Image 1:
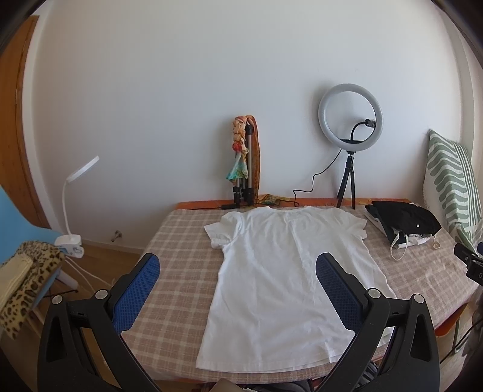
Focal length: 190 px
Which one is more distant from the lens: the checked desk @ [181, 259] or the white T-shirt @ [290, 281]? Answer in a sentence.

The checked desk is deeper.

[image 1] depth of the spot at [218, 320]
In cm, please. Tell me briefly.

Close to 29.6 centimetres.

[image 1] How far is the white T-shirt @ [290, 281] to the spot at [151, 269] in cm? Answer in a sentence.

My estimate is 35.2 centimetres.

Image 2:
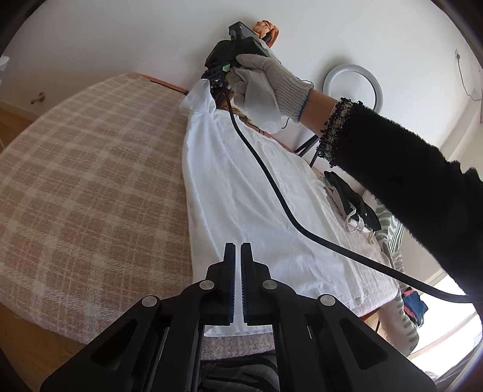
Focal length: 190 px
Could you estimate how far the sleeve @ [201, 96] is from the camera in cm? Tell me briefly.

Estimated at 33.7 centimetres.

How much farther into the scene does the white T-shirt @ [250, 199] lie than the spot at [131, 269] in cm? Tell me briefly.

14.8 centimetres more distance.

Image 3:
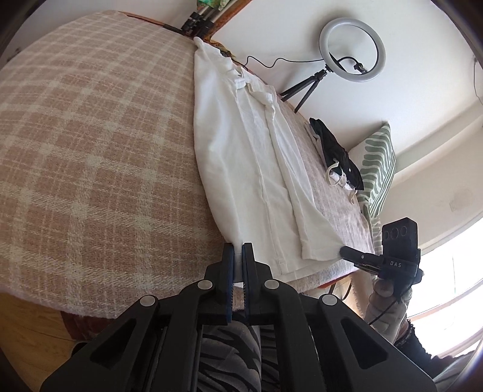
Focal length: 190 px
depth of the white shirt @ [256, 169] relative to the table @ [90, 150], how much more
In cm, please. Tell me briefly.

Roughly 11.9 centimetres farther from the camera.

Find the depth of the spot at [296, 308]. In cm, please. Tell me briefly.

6.1 centimetres or so.

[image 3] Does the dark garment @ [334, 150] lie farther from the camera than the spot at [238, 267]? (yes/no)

yes

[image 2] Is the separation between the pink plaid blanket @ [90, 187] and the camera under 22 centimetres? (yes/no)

yes

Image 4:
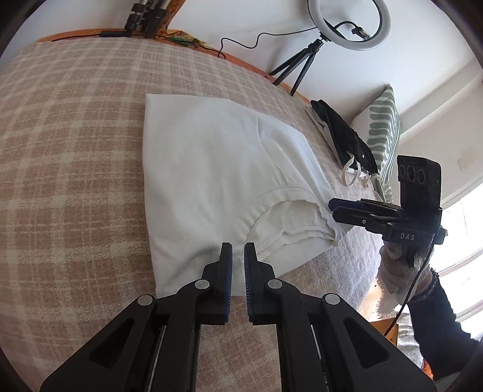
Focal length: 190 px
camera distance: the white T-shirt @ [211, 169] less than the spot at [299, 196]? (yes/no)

yes

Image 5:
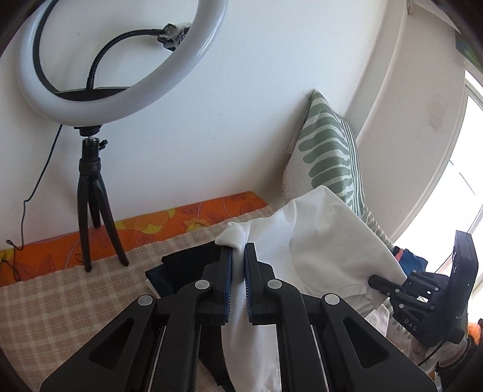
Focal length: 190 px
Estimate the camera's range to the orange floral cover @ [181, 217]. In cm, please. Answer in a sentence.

Its depth is about 41.8 centimetres.

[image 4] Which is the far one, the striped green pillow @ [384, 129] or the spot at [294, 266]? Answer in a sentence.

The striped green pillow @ [384, 129] lies farther out.

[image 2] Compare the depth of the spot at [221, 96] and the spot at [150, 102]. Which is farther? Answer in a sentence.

The spot at [221, 96] is the more distant one.

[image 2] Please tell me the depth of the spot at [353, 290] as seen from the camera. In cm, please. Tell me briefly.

Roughly 26.6 centimetres from the viewpoint.

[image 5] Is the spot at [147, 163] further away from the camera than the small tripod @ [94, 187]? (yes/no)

yes

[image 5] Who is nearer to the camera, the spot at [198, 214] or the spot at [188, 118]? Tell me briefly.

The spot at [188, 118], by the look of it.

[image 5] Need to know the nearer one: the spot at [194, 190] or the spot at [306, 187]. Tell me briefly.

The spot at [194, 190], by the look of it.

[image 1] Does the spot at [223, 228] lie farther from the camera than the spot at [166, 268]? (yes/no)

yes

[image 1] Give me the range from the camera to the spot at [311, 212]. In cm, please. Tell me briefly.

62.6 centimetres from the camera.

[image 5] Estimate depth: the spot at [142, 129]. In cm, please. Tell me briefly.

Roughly 26.1 centimetres from the viewpoint.

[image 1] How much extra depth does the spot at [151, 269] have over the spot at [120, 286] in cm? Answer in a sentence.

That's about 2.5 centimetres.

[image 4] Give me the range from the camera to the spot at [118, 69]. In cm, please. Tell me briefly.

16.1 centimetres, roughly.

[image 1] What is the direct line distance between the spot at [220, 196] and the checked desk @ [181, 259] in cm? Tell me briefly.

Estimated: 36.1 centimetres.

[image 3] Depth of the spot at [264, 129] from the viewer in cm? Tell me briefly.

Approximately 31.0 centimetres.

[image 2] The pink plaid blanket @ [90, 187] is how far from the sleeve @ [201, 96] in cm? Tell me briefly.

Estimated: 29.2 centimetres.

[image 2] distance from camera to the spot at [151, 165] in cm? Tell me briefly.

Looks like 20.4 centimetres.

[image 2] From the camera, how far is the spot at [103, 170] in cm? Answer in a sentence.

Its depth is about 15.6 centimetres.

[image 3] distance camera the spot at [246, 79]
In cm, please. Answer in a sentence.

The camera is 38.1 centimetres from the spot at [246, 79].

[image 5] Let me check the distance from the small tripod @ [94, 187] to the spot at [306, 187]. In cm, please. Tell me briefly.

56.4 centimetres

